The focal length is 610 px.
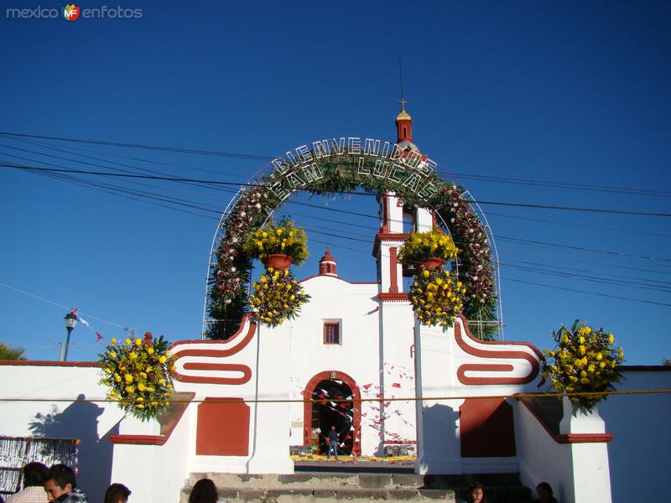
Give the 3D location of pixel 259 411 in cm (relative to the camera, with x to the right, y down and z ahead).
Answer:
(-119, 251, 962)

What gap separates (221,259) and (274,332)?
2.26 meters

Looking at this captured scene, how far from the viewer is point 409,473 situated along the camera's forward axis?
9773 millimetres

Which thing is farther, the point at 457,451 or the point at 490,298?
the point at 490,298

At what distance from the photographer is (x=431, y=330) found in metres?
9.79

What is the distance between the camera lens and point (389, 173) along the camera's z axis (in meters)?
12.0

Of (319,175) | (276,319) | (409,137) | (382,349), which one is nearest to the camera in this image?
(276,319)

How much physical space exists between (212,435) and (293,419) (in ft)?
40.6

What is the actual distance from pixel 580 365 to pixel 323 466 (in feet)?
18.2

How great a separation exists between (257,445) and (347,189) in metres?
5.28

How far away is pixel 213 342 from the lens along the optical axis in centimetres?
1010

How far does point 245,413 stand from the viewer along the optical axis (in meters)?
9.73

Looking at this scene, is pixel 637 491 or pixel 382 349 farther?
pixel 382 349

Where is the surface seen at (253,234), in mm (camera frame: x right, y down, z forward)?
(-1459, -307, 10930)

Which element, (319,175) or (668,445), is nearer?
(668,445)

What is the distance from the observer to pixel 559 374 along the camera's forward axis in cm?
787

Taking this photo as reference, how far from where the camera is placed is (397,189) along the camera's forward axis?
39.5ft

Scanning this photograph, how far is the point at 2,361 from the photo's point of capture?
1048 cm

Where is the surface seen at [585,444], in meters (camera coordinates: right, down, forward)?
(3.07, 2.37, 7.52)

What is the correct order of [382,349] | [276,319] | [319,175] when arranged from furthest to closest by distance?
[382,349] → [319,175] → [276,319]

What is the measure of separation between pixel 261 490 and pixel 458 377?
3433 millimetres

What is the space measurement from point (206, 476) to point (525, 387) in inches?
200

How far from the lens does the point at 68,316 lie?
1166 centimetres
